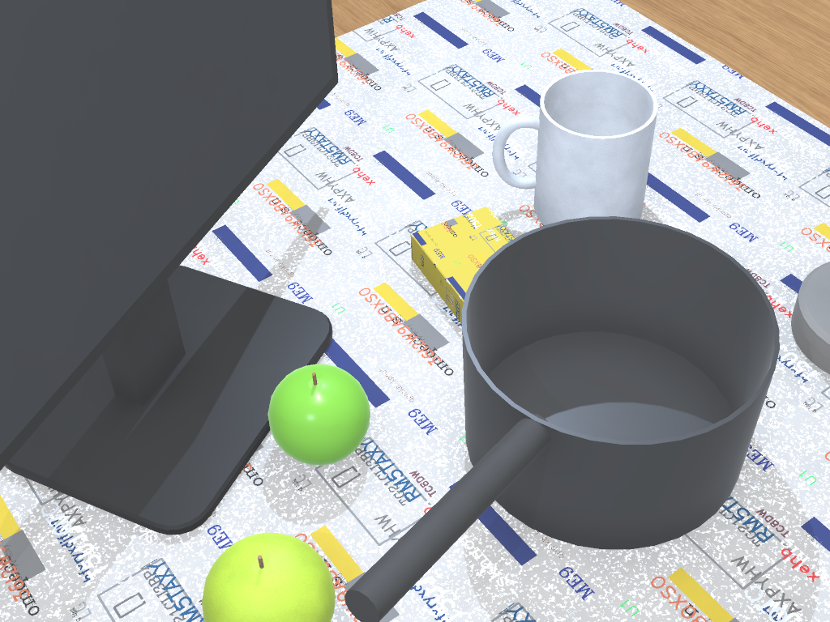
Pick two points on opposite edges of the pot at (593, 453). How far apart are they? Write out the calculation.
Real size ~ 18.1 cm
Opposite edges: (464, 402), (721, 505)
Size in the image = sqrt((721 - 464)**2 + (505 - 402)**2) = 277 px
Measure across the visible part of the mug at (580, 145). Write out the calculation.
Real size ~ 12.9 cm
Opposite edges: (492, 152), (652, 141)
Size in the image = sqrt((652 - 492)**2 + (152 - 141)**2) = 160 px
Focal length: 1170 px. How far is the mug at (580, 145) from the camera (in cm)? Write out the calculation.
Depth = focal length * real size / size in the image = 1170 * 12.9 / 160 = 94.3 cm
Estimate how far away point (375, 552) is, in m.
0.765
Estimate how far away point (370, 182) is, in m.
1.028
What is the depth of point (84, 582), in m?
0.755
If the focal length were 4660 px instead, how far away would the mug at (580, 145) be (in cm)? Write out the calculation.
Depth = focal length * real size / size in the image = 4660 * 12.9 / 160 = 375.7 cm
